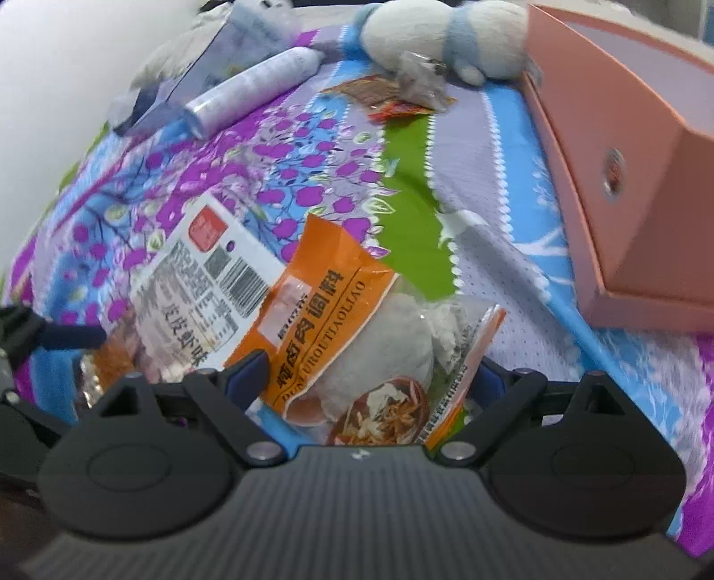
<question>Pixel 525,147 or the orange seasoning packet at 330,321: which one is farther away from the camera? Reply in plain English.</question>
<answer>Pixel 525,147 is further.</answer>
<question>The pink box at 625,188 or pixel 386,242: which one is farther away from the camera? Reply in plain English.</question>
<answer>Pixel 386,242 is further.</answer>
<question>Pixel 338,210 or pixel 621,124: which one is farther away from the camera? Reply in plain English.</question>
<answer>Pixel 338,210 is further.</answer>
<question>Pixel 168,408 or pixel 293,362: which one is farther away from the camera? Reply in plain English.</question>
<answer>Pixel 293,362 is further.</answer>
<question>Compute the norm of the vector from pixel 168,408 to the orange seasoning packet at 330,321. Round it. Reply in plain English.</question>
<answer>My estimate is 7 centimeters.</answer>
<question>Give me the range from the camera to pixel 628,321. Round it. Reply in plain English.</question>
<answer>The depth is 13 centimeters.</answer>
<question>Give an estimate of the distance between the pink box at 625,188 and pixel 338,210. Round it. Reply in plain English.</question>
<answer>I get 18 centimeters.</answer>
